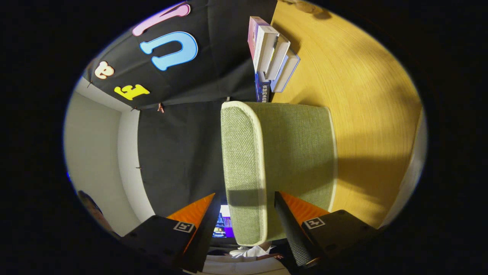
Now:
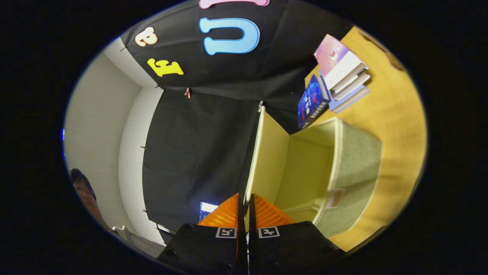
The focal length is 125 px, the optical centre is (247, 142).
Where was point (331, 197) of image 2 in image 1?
moved
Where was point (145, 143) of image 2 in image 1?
[139, 164]
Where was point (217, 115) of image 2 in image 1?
[191, 122]
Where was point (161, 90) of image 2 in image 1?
[138, 111]
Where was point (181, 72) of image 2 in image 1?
[147, 92]
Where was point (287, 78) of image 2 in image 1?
[243, 69]
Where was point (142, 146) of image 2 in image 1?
[137, 167]
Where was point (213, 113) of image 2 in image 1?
[187, 120]
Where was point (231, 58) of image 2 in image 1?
[183, 67]
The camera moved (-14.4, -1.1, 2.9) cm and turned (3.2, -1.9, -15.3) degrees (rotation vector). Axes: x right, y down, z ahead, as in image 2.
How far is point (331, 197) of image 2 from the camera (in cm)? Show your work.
Match in image 1: it moved, so can't triangulate
Depth by eye ≈ 13.1 cm
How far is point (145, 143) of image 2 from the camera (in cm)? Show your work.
Match in image 1: (139, 164)
Lens distortion: too large to triangulate
Depth by eye ≈ 102.5 cm
